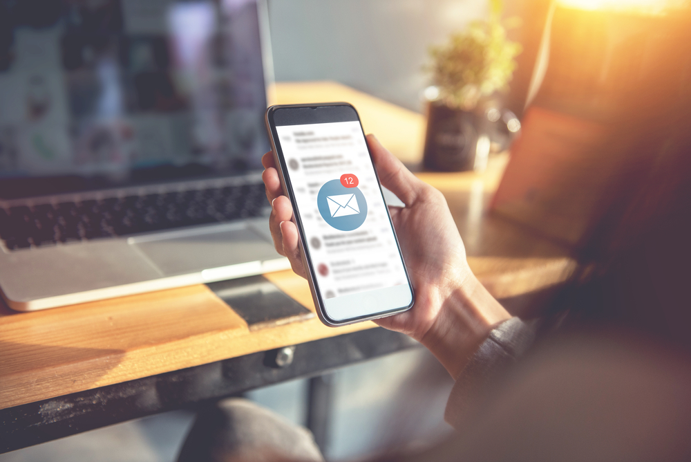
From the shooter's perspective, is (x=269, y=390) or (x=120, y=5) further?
(x=269, y=390)

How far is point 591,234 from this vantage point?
0.22 meters

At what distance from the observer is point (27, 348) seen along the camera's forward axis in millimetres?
299

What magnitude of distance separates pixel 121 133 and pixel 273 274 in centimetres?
30

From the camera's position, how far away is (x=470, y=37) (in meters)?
0.63

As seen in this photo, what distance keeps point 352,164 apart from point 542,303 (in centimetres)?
18

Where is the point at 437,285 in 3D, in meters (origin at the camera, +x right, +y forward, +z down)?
(0.08, 0.40, 0.05)

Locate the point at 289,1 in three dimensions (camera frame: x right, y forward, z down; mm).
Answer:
(-156, 1309, -644)

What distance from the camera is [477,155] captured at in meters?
0.69

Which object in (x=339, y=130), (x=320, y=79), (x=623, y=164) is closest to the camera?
(x=623, y=164)

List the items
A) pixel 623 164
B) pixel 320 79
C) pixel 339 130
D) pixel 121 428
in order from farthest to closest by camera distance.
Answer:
1. pixel 320 79
2. pixel 121 428
3. pixel 339 130
4. pixel 623 164

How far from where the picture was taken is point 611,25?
1.34 feet

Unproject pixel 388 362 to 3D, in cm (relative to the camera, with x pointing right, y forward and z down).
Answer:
(9, 101, 28)

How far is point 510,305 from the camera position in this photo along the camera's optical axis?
16.5 inches

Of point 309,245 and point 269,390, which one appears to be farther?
point 269,390

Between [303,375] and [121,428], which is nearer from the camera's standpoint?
[303,375]

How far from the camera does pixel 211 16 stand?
22.6 inches

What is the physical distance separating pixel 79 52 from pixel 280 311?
402 mm

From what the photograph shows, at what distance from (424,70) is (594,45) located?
264mm

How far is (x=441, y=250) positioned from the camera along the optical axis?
407 millimetres

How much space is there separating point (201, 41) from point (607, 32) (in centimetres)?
45

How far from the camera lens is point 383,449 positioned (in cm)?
29

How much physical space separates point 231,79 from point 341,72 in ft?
3.09
